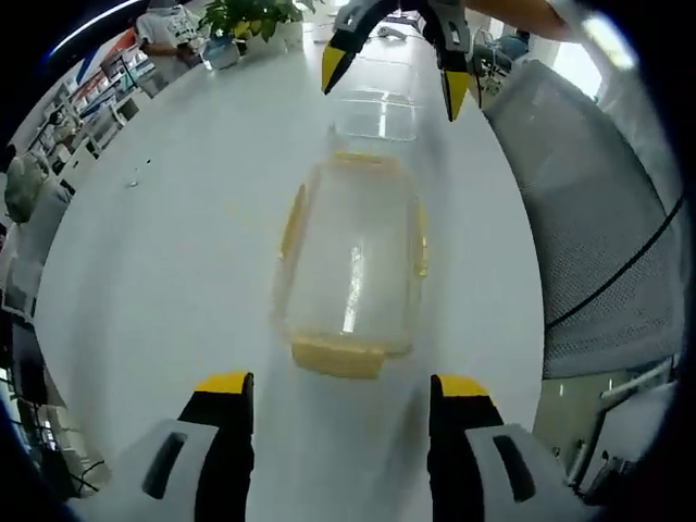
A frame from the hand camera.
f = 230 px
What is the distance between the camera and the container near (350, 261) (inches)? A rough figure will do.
7 in from the camera.
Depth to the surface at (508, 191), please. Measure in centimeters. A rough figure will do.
Looks like 21 cm.
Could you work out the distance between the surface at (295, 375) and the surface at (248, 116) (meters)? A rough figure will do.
Around 0.37 m, point to point.
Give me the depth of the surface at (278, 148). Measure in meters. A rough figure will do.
Roughly 0.25 m from the viewpoint.
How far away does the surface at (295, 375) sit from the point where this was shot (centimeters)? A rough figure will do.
It's roughly 15 cm from the lens.
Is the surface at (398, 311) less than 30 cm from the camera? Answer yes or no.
Yes
